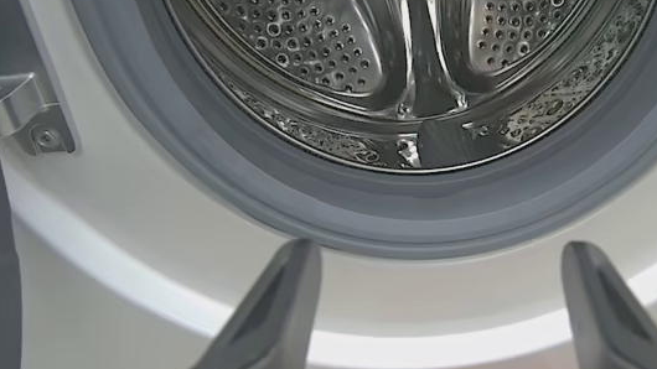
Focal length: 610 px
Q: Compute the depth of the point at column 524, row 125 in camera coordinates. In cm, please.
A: Approximately 36 cm.
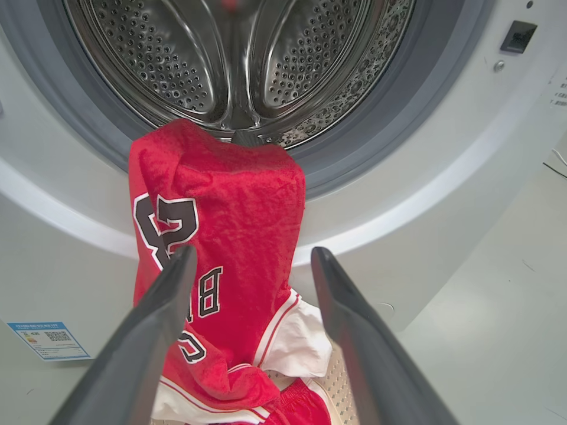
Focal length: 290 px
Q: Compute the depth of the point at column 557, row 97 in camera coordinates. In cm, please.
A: Approximately 24 cm.
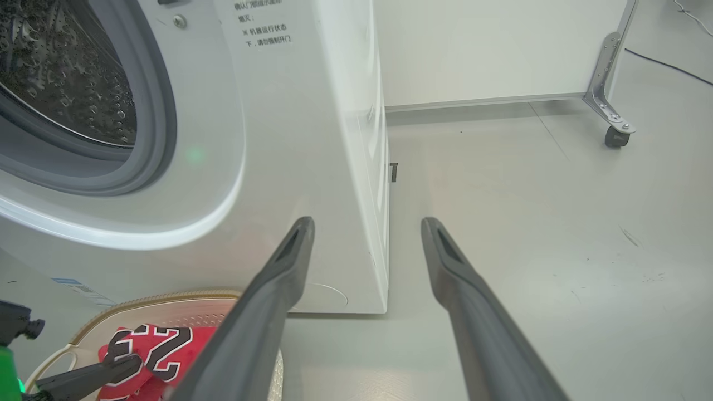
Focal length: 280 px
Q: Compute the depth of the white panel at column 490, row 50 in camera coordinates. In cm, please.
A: Approximately 69 cm.
